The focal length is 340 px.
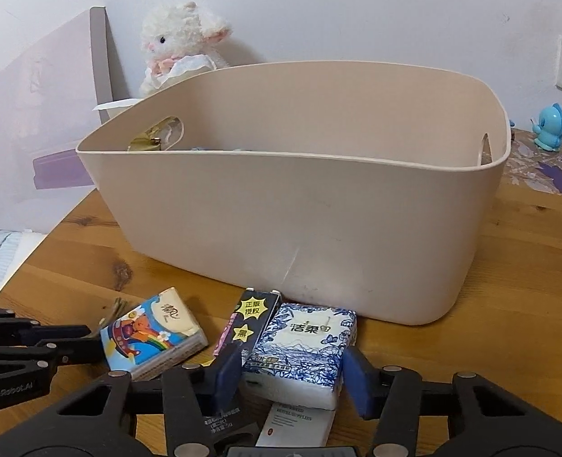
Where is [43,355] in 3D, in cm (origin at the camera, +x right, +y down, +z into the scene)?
(-14.2, 6.9, 15.2)

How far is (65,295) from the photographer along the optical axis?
27.6cm

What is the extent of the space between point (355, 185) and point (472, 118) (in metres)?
0.18

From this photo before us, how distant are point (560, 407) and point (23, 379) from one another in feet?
1.00

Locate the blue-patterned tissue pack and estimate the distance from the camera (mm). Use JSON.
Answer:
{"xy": [304, 348], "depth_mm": 143}

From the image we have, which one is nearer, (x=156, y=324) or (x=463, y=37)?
(x=156, y=324)

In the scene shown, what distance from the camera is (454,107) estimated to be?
10.12 inches

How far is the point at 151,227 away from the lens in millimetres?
231

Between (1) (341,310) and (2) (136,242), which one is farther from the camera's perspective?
(2) (136,242)

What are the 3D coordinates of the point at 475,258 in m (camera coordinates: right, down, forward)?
(0.152, 0.020, 0.233)

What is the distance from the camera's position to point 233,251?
20.2cm

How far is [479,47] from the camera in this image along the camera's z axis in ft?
1.25

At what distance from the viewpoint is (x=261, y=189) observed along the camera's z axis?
15.4 centimetres

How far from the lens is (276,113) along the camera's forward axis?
349mm

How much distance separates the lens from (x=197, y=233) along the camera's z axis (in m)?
0.21

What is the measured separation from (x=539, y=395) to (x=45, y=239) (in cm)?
53.5

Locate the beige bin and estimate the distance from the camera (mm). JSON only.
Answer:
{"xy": [295, 211], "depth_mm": 155}

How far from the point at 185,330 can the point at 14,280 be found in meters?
0.30

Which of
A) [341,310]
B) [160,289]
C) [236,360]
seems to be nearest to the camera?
[236,360]
